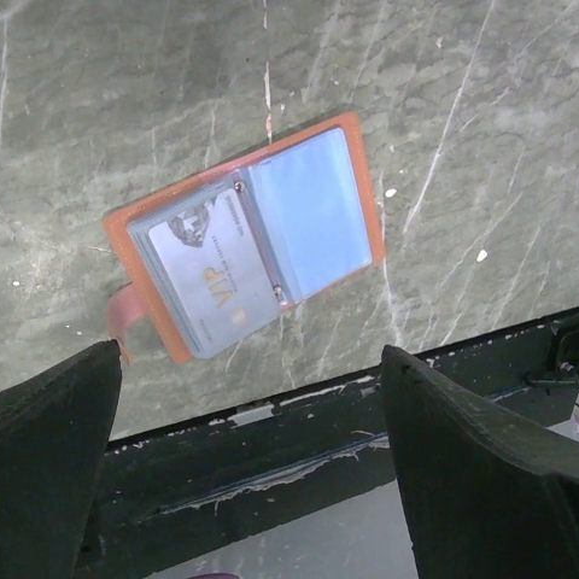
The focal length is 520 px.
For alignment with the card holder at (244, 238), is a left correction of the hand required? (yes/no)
Yes
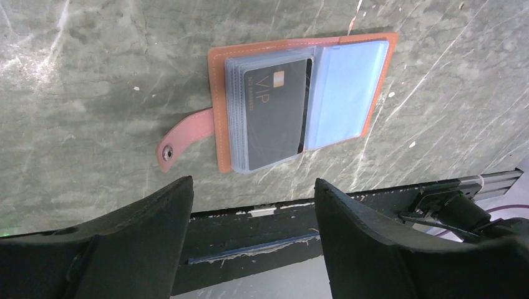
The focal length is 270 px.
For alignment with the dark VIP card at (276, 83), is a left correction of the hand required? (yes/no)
No
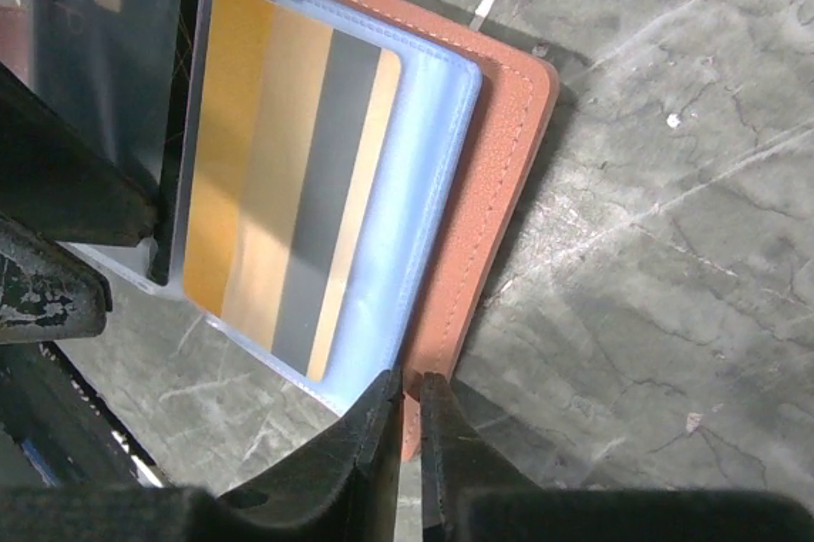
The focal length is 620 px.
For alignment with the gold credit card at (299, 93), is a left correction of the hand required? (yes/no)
Yes
